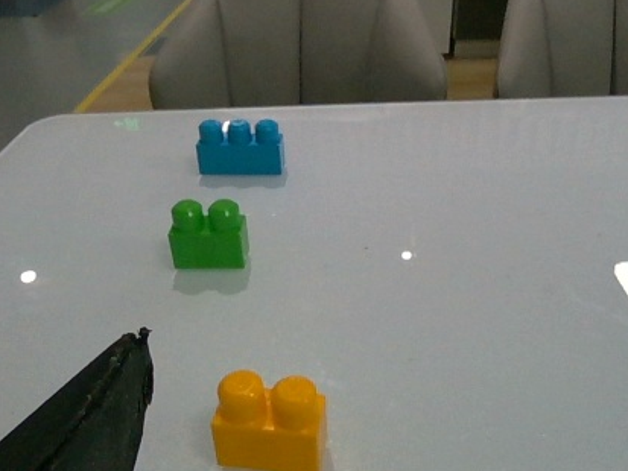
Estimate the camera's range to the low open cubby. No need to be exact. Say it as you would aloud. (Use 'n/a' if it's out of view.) n/a
Is it more than 800 millimetres from the camera to the yellow block? Write 1 for yes and 0 for no. (Use 'n/a' if it's out of view.) 0
how far away is point <23, 286> from the camera in this shot
No need to be exact. Say it as you would aloud. five hundred forty-nine millimetres
